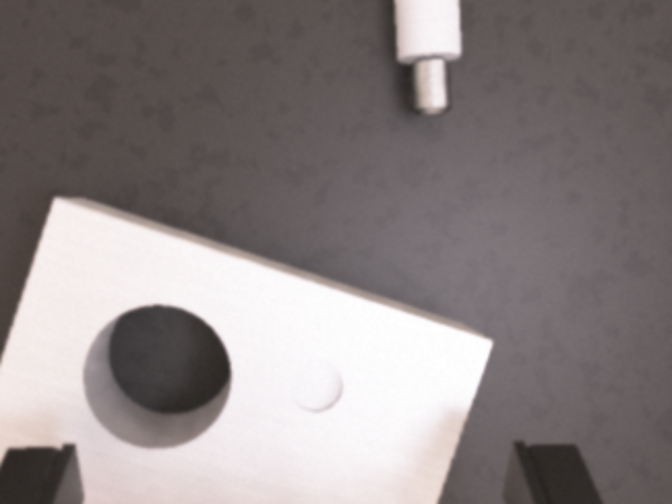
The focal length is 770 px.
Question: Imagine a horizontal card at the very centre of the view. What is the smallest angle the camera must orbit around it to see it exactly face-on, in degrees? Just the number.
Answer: 7

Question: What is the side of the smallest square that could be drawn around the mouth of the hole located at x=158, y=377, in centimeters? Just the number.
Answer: 3.2

